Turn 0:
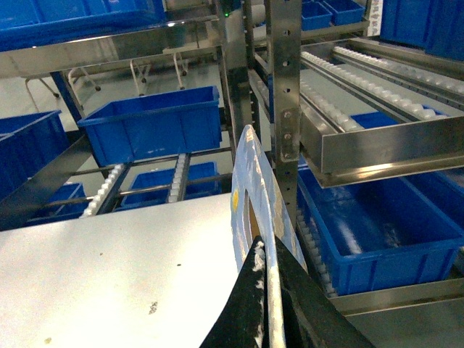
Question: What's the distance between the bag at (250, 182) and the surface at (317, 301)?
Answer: That's roughly 6.5 cm.

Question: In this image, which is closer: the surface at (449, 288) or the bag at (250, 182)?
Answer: The bag at (250, 182) is nearer.

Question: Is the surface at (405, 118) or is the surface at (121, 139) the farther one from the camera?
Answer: The surface at (121, 139) is further away.

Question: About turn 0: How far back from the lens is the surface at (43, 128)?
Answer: Its depth is about 113.7 cm.

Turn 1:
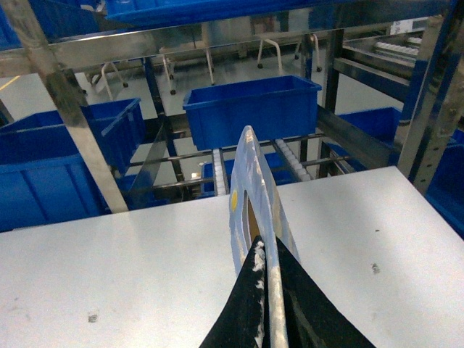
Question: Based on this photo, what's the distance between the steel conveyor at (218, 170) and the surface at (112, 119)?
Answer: About 38.4 cm.

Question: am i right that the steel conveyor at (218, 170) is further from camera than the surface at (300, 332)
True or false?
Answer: True

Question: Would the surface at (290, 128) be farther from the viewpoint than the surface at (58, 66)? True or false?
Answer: True

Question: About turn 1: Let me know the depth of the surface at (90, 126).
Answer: I'd say 51.3 cm.

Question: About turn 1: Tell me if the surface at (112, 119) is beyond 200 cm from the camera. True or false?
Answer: False

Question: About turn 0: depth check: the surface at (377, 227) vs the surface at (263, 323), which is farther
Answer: The surface at (377, 227), it's more distant.

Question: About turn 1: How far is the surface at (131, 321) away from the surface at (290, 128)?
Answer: I'd say 81.1 cm.

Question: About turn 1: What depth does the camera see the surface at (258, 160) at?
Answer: I'd estimate 11.9 cm.

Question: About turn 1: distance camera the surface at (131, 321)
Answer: Looks like 43.6 cm.

